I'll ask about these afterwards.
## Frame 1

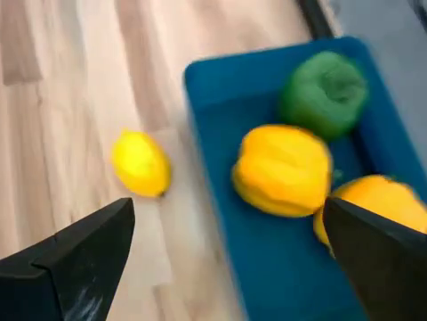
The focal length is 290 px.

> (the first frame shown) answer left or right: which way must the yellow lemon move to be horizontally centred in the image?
Right.
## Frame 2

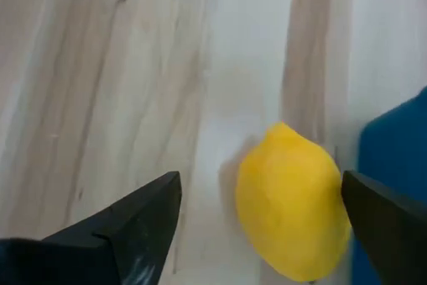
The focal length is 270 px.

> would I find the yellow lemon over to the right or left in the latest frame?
Right.
